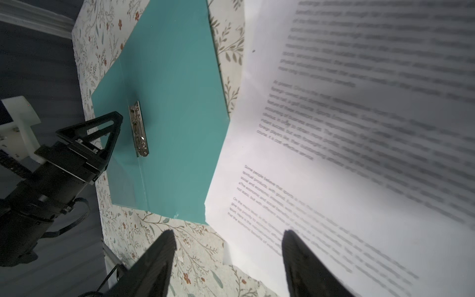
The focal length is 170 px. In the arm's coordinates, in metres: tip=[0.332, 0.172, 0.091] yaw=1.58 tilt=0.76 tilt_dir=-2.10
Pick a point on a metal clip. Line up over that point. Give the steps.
Metal clip: pixel (134, 109)
Going straight down, the gripper lands at: (280, 195)
Gap right in the picture ~ -0.290 m
Gap up in the picture ~ 0.090 m
Picture right, in the arm's axes = (cos(yaw), sin(yaw)) = (cos(1.58), sin(1.58)) = (-0.009, 1.000)
Picture up, in the arm's axes = (-sin(yaw), cos(yaw)) = (-1.000, -0.009)
Move = gap right * picture right + gap up * picture up = -0.290 * (-0.009, 1.000) + 0.090 * (-1.000, -0.009) = (-0.087, -0.291) m
New position = tip + move = (0.332, 0.172) + (-0.087, -0.291) = (0.245, -0.119) m
Distance to move = sqrt((-0.087)**2 + (-0.291)**2) = 0.304 m
Lined up before moving (within 0.02 m)? 0.304 >= 0.02, so no
